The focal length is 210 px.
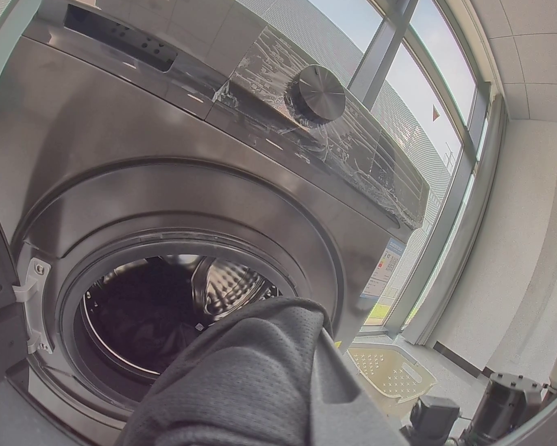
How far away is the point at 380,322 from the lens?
172.8 cm

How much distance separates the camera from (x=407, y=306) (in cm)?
164.0

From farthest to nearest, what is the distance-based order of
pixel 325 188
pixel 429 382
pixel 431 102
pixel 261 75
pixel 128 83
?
pixel 431 102
pixel 429 382
pixel 325 188
pixel 261 75
pixel 128 83

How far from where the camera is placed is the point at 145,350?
0.321 m

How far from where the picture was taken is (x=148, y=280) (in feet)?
1.525

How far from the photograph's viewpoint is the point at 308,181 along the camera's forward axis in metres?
0.219

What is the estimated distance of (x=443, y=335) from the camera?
155.9 cm

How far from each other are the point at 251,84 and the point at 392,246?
0.315 m

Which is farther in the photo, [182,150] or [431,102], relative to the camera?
[431,102]

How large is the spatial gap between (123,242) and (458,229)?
2.322 meters

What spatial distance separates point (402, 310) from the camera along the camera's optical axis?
65.58 inches

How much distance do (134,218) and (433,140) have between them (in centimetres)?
186.4

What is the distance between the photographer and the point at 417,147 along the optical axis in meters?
1.227

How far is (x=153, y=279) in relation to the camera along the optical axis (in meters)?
0.470

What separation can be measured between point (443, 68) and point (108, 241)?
2114mm

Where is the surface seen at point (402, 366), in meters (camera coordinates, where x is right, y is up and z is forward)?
(0.506, -0.612, 0.699)

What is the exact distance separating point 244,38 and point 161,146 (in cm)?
12.3

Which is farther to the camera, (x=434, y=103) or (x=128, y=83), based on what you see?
(x=434, y=103)

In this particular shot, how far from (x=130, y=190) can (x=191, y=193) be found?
0.179ft

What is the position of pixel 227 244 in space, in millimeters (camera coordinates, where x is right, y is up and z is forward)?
(-51, -22, 211)

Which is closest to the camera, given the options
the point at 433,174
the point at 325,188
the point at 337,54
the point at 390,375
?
the point at 325,188

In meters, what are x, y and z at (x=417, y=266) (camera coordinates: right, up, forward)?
(1.260, -0.411, 1.678)
